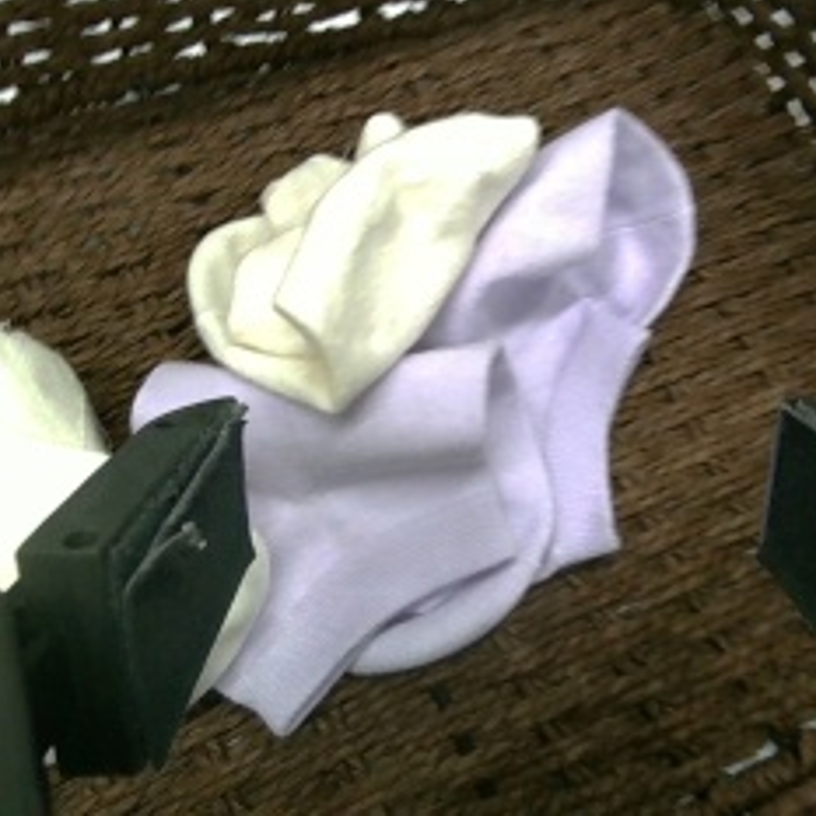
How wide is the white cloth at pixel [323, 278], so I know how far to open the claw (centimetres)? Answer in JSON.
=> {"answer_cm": 8.1}
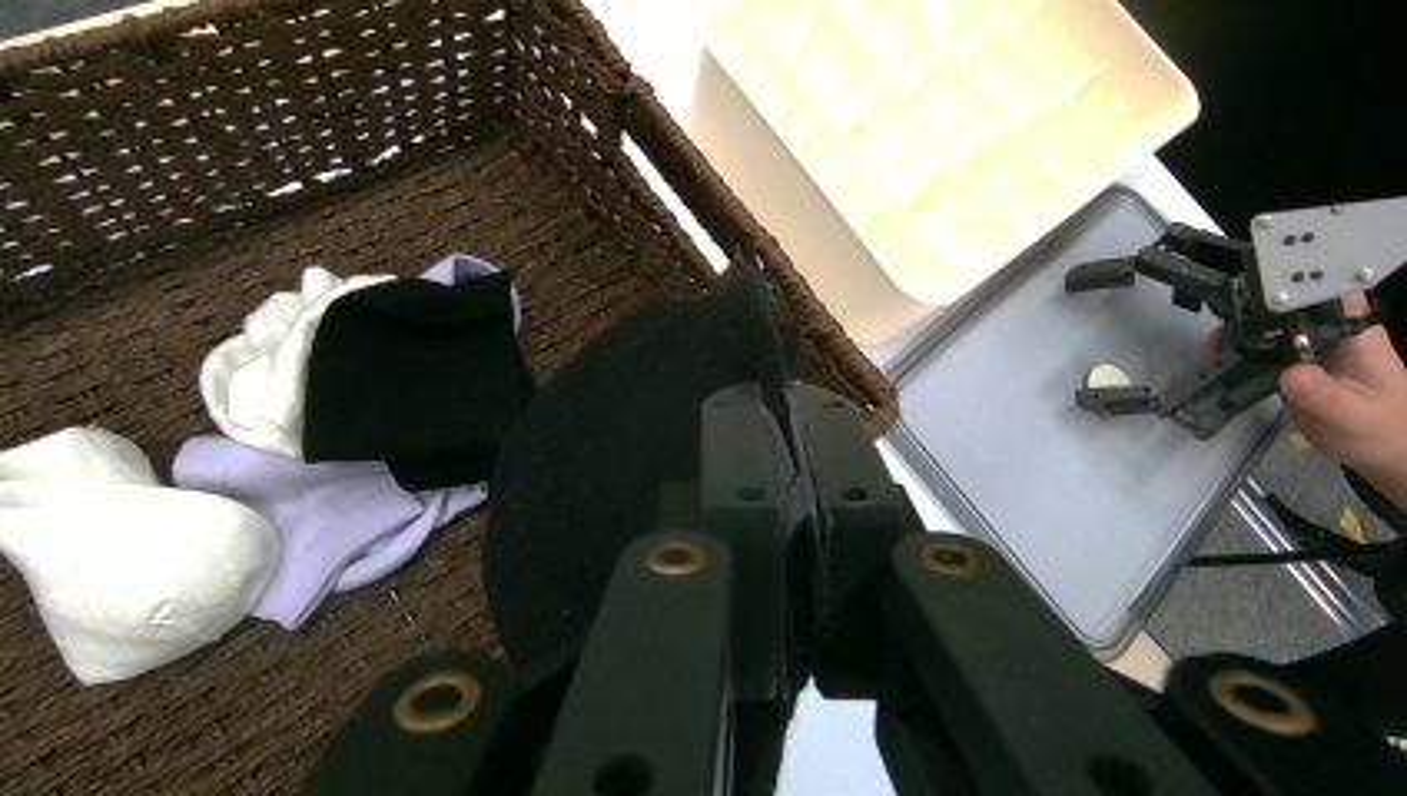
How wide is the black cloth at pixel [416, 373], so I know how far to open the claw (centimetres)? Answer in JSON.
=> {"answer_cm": 8.4}
